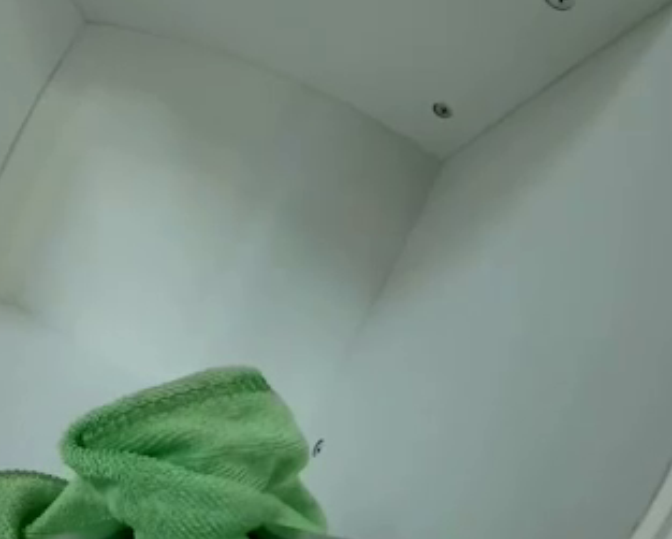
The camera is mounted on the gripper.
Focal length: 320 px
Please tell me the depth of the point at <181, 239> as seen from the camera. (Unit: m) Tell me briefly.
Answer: Depth: 0.264 metres.
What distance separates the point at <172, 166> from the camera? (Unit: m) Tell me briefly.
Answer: Close to 0.270 metres.
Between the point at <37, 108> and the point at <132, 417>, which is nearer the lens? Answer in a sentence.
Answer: The nearer one is the point at <132, 417>.
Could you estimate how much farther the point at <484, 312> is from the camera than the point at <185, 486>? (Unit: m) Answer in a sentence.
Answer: The point at <484, 312> sits 0.109 metres further back.
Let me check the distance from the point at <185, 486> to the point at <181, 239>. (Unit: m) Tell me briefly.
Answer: Around 0.237 metres, point to point.
